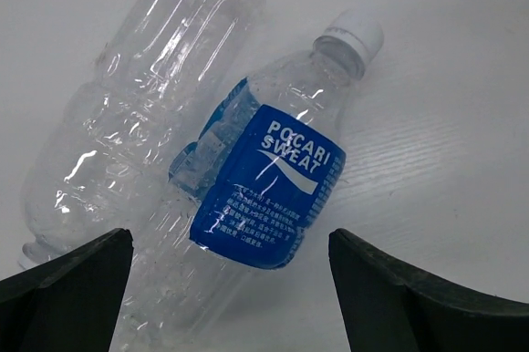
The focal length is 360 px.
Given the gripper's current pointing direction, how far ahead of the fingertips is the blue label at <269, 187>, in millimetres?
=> 18 mm
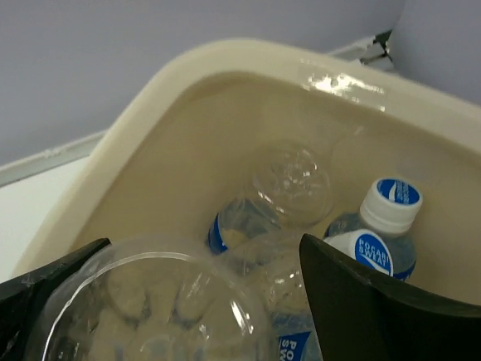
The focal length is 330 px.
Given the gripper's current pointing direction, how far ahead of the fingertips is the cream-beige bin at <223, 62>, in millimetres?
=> 87 mm
